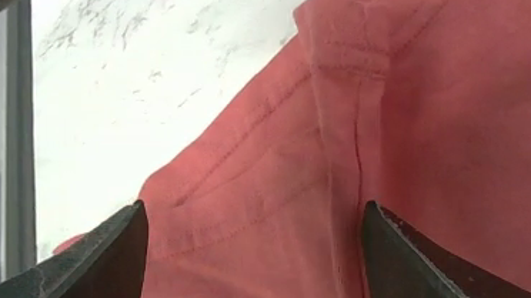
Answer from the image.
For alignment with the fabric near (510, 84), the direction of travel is right.
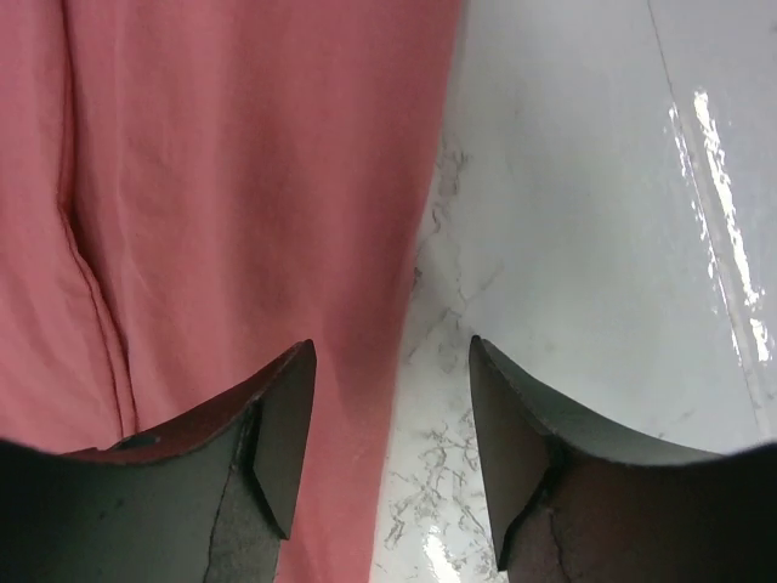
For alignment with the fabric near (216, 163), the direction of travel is left.
